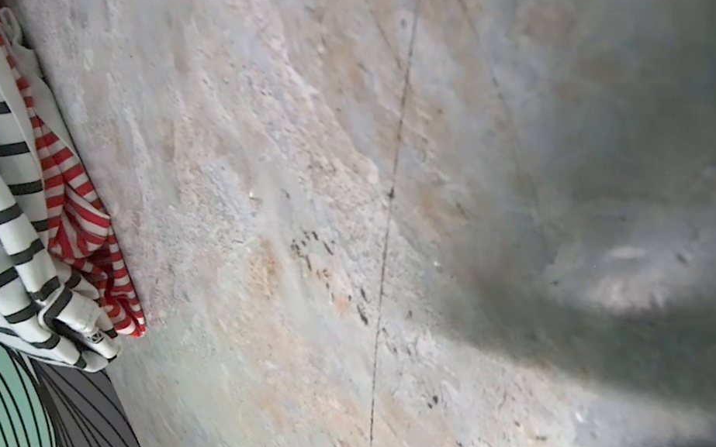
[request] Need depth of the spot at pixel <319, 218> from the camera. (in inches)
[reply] 5.1 in
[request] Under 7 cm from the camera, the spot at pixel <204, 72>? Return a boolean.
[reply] false
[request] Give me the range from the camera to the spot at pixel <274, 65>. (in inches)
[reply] 4.7 in
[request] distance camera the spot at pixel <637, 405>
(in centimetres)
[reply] 7.4 cm
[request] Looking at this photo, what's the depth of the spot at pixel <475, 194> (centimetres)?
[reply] 8.6 cm
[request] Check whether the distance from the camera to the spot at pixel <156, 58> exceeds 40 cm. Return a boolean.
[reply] false
